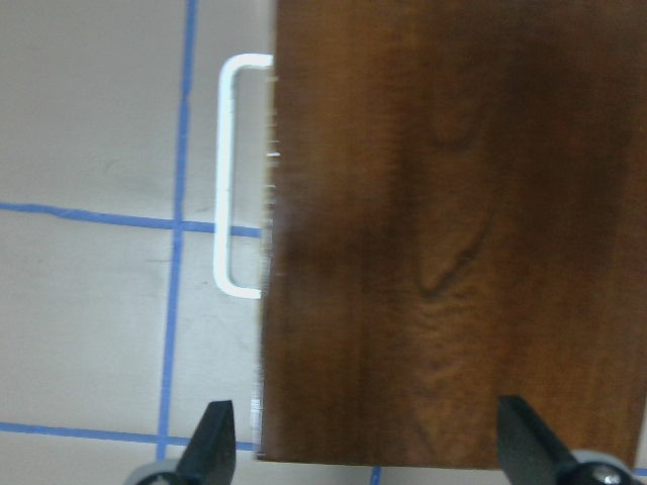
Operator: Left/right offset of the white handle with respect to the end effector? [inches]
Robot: 3.8 inches left
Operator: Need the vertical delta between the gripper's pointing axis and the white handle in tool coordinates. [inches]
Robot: 8.0 inches up
